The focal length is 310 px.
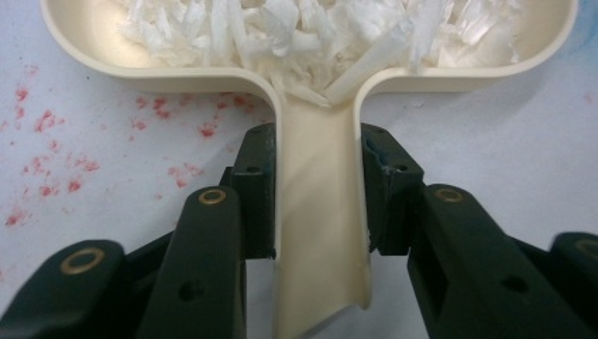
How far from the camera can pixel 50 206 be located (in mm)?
112

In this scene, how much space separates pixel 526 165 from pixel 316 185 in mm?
85

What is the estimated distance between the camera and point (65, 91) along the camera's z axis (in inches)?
4.57

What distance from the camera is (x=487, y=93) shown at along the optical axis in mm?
120

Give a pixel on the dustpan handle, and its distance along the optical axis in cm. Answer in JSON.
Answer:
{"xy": [320, 212], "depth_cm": 9.9}

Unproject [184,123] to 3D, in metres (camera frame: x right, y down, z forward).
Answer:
(-0.044, -0.018, 0.116)

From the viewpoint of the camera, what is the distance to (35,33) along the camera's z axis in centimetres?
11.8

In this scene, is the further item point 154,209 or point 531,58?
point 154,209

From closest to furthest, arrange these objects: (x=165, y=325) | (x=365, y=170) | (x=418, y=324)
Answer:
(x=165, y=325)
(x=365, y=170)
(x=418, y=324)

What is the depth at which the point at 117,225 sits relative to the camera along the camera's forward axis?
0.366 ft

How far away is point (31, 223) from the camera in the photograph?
0.11 m

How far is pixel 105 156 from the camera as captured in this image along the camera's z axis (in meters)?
0.11

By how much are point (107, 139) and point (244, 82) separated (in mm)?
63

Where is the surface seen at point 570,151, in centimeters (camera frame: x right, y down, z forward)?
(10.6, -0.7, 11.8)

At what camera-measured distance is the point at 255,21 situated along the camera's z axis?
3.63 inches

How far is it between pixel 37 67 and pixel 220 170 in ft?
0.27

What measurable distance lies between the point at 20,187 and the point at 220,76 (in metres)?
0.09
